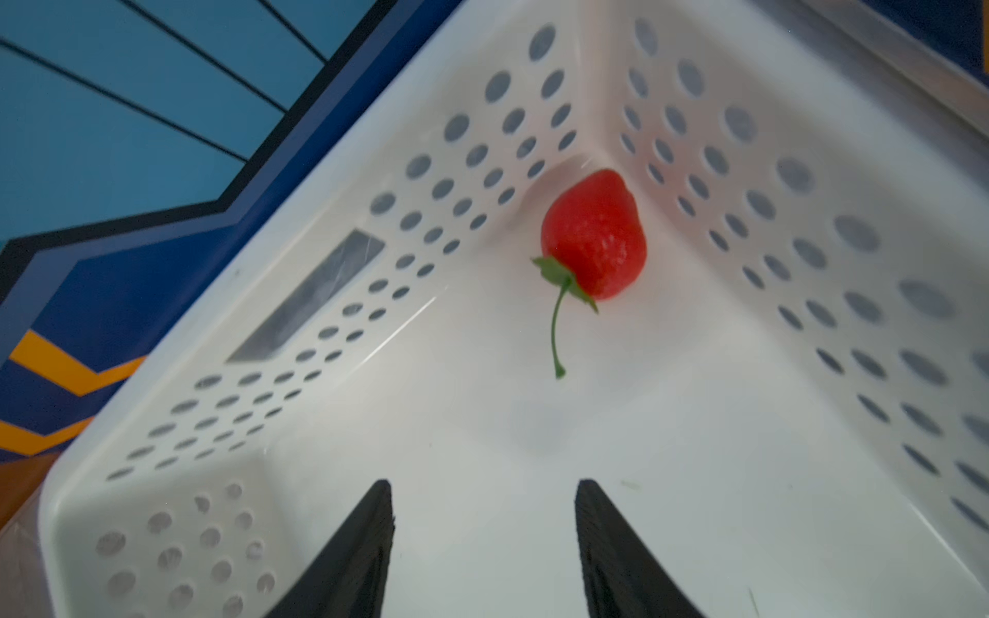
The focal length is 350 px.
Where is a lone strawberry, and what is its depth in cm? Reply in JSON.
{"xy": [595, 236], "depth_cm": 11.9}
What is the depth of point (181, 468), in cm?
15.7
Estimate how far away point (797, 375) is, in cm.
11.9
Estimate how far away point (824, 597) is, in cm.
11.3
